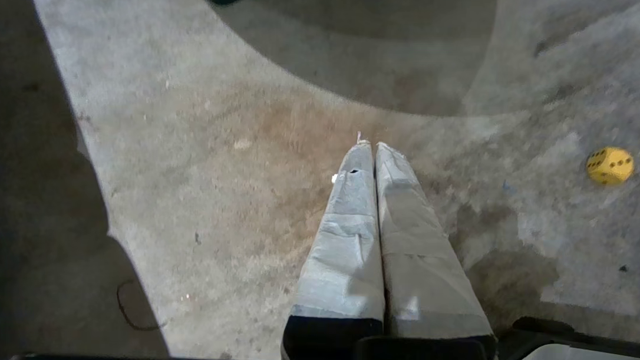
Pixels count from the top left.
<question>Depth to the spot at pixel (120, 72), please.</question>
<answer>0.671 m.</answer>
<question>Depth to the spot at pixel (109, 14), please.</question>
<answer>0.690 m.</answer>
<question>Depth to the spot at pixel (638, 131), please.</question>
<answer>0.668 m.</answer>
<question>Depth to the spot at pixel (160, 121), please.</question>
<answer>0.656 m.</answer>
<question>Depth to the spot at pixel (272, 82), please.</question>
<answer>0.674 m.</answer>
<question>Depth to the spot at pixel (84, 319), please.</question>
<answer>0.596 m.</answer>
